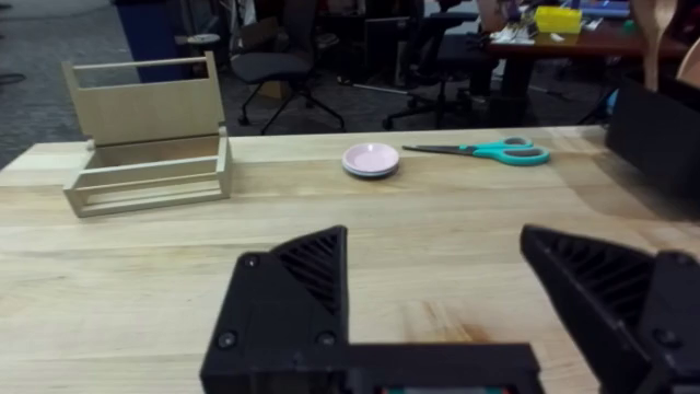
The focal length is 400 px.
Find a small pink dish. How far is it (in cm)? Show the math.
Position in the image: (372, 161)
Edges: (342, 158), (398, 158)
Apparent size = 398 - 342 = 56 px
True size ≈ 7.9 cm
Depth = focal length · true size / apparent size = 400 · 7.9 / 56 = 56.4 cm
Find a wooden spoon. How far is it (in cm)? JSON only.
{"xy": [653, 44], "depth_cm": 45.2}
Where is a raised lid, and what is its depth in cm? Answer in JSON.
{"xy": [149, 111], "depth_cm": 55.3}
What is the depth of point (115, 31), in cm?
390.7
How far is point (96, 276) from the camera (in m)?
0.40
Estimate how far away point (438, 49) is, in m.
2.12
